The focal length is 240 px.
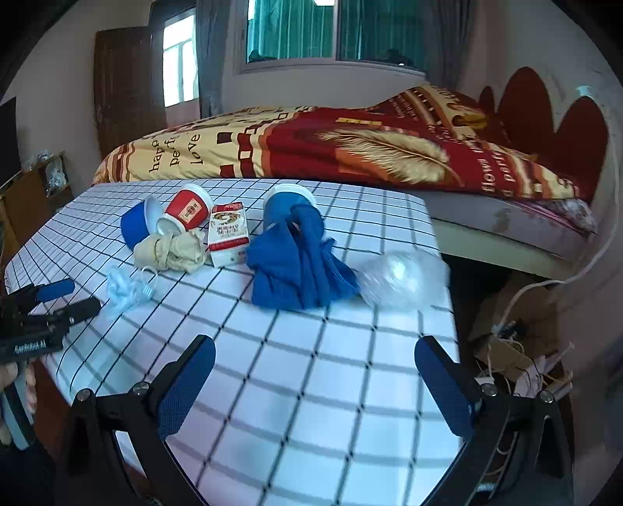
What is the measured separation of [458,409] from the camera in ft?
0.206

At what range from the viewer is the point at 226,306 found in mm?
232

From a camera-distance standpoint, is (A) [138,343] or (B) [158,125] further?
(B) [158,125]

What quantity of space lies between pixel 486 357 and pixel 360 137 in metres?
0.717

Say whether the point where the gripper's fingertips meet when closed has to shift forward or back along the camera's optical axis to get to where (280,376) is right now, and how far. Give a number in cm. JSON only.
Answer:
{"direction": "forward", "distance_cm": 4.6}

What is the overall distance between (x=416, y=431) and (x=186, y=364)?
0.159 m

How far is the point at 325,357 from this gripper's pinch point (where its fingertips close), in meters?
0.071

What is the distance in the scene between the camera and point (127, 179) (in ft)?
1.998

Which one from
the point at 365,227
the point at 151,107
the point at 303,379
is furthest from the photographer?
the point at 151,107

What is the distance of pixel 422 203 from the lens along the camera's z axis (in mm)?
430

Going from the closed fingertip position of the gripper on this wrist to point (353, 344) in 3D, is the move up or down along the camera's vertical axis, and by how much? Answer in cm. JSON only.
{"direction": "down", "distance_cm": 2.9}

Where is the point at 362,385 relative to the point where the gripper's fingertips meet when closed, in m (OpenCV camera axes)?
(0.037, 0.054, 0.039)

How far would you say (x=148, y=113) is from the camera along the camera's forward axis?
1732 mm

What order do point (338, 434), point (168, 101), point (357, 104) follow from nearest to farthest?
1. point (338, 434)
2. point (357, 104)
3. point (168, 101)

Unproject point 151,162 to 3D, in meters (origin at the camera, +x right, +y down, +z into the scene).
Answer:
(-0.520, -0.340, 0.580)

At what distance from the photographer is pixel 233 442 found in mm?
130

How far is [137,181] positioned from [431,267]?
83.2 centimetres

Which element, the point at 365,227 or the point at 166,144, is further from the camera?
the point at 166,144

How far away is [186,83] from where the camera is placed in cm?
179.4

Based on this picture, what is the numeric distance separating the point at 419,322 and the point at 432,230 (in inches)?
7.75

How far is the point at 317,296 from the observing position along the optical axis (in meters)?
0.211

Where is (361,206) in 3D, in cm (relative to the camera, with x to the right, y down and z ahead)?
(8.2, -10.8, 40.1)

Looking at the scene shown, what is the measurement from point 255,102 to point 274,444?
88.10 inches

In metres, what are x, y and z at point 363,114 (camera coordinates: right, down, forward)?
(0.203, -0.625, 0.811)

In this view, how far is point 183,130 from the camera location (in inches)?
26.91

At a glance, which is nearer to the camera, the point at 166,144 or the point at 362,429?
the point at 362,429

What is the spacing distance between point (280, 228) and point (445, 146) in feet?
1.611
